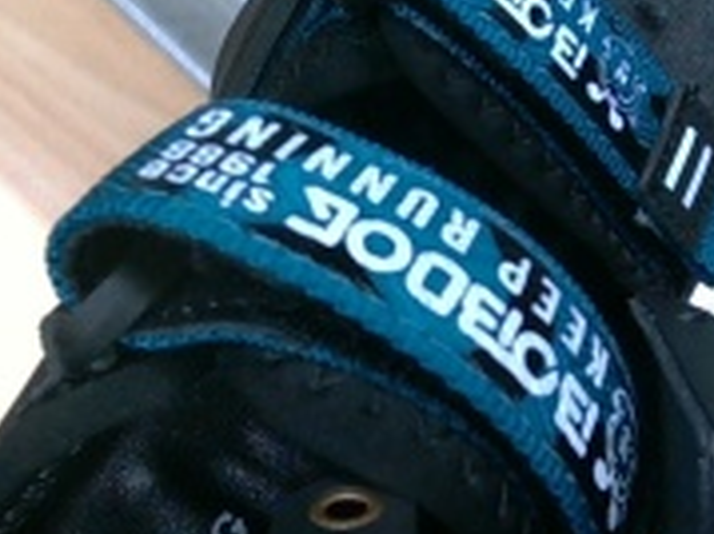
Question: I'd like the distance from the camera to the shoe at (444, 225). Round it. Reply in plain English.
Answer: Roughly 8 cm.

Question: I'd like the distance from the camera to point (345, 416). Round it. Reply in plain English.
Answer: Roughly 7 cm.

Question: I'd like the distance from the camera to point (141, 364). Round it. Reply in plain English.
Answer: Roughly 8 cm.

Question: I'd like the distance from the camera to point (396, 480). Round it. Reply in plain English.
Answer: Roughly 7 cm.

